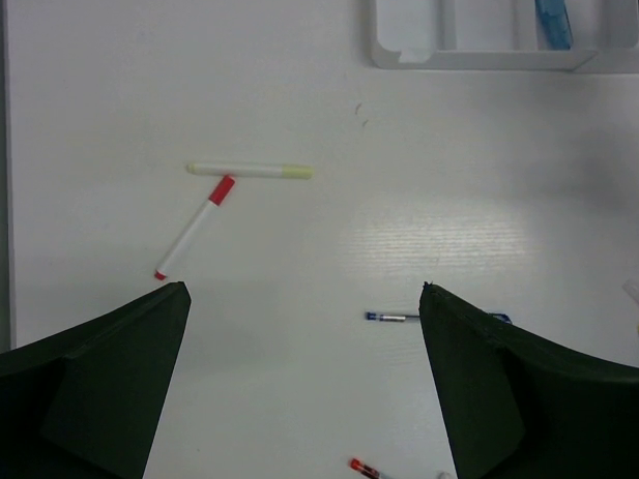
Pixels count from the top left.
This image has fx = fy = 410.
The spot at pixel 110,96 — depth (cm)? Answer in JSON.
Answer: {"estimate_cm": 40.6}
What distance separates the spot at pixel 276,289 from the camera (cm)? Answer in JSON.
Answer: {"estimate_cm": 40.7}
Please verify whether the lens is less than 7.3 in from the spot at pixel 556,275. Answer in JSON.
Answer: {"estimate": false}
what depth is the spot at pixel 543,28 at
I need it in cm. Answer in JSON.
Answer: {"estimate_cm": 42.9}
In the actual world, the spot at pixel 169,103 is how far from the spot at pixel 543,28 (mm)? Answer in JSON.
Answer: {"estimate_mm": 401}
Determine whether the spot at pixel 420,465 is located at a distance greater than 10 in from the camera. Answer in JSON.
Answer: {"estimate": true}
